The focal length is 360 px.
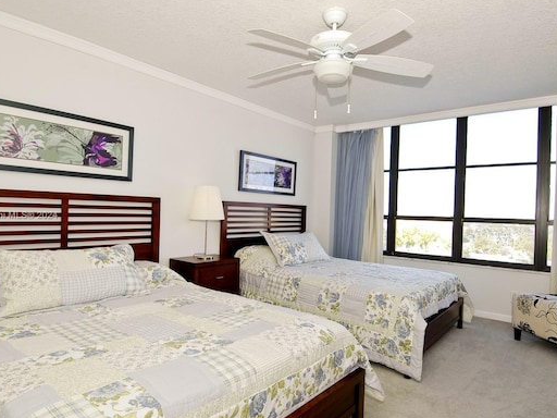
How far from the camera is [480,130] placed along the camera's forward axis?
4.55 meters

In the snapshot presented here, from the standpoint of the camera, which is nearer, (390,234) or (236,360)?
(236,360)

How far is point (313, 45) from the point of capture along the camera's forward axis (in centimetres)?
216

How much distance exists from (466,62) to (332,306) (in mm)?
2317

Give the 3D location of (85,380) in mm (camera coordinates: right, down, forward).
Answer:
(-667, 591, 1210)

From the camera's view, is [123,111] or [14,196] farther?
[123,111]

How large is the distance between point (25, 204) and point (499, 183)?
4832 mm

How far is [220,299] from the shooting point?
2.37m

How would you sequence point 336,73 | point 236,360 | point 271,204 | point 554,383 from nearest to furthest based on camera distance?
point 236,360 < point 336,73 < point 554,383 < point 271,204

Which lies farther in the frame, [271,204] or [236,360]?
[271,204]

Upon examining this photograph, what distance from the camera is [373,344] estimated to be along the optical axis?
9.55 ft

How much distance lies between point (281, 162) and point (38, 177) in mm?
2875

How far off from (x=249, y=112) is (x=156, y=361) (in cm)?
343

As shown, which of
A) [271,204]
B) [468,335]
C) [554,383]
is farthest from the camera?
[271,204]

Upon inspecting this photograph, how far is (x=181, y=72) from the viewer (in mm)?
3372

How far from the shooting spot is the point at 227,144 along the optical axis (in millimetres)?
4064

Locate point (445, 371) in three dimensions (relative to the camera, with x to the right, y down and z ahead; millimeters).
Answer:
(1329, 1300, 2903)

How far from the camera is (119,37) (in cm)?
269

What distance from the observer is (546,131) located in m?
4.12

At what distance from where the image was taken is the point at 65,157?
2.71 meters

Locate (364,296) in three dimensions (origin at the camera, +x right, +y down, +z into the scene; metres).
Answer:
(0.72, 0.73, 3.02)

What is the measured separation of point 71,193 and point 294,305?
7.01 feet

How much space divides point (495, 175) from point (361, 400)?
3495 millimetres
